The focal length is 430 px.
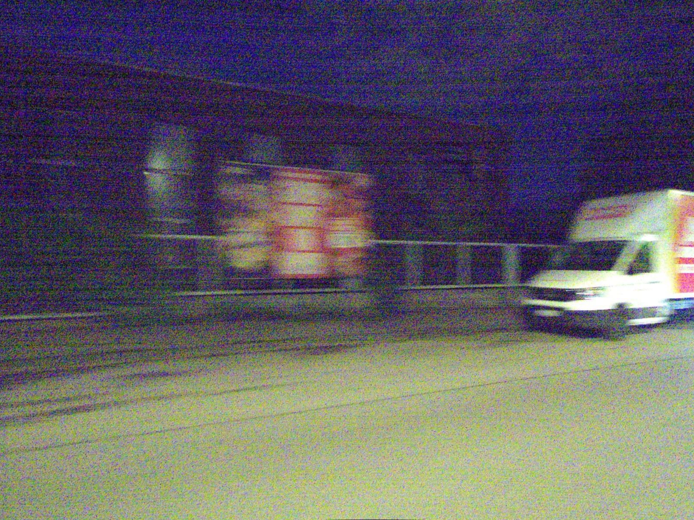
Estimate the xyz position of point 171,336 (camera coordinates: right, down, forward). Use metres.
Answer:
(-3.00, 1.27, 7.61)

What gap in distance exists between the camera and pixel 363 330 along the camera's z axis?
27.8 ft

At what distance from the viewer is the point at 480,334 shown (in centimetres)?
876

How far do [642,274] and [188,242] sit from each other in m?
13.9

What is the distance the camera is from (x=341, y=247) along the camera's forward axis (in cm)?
1086

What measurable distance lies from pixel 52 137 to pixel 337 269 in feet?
34.4

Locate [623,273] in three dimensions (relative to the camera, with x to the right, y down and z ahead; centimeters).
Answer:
(587, 27, 867)

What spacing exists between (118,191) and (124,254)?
6.99 meters

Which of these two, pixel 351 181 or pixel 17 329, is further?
pixel 351 181

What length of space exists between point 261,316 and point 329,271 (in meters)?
2.02

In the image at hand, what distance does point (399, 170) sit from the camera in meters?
18.5

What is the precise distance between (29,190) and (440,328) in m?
13.3

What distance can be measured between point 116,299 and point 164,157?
25.9ft

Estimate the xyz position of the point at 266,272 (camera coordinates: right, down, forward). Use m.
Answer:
(-1.88, 0.28, 10.19)

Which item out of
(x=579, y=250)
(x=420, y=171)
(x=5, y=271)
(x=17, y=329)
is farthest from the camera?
(x=420, y=171)

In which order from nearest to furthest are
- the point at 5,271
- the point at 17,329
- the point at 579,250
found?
the point at 17,329
the point at 5,271
the point at 579,250

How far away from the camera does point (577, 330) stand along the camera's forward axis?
925 centimetres

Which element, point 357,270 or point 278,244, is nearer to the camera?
point 278,244

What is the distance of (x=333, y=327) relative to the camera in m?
8.73

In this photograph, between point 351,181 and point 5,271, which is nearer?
point 5,271

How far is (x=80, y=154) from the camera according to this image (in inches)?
569

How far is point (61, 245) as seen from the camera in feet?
27.9

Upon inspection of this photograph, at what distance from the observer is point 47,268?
8136mm
